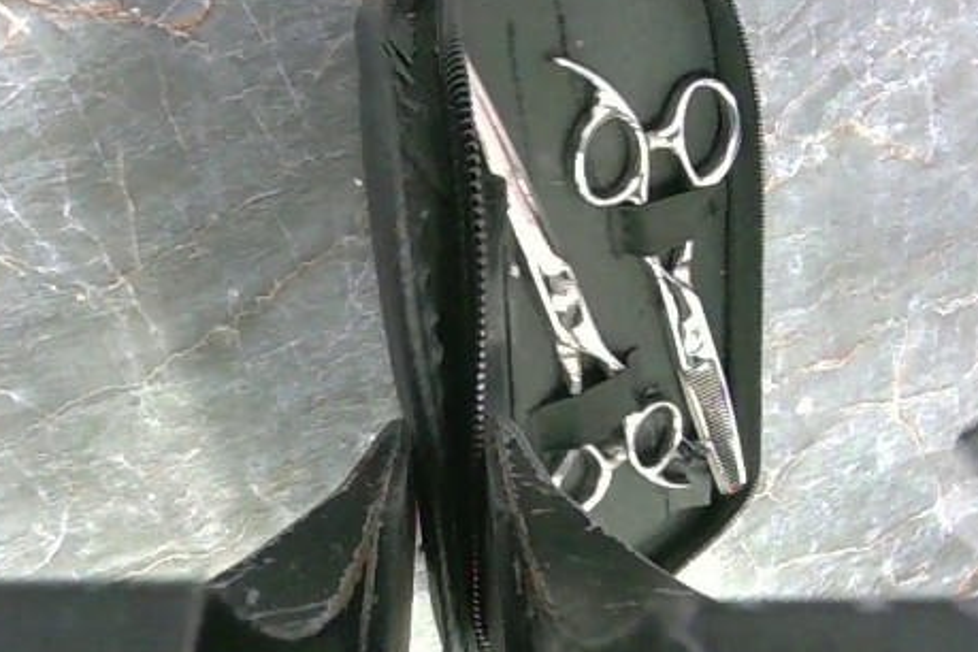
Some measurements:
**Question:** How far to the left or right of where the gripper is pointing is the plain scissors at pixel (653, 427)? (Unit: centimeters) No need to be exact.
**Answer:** 6 cm to the right, more or less.

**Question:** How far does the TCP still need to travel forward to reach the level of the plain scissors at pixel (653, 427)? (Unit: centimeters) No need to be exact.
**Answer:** Still 7 cm.

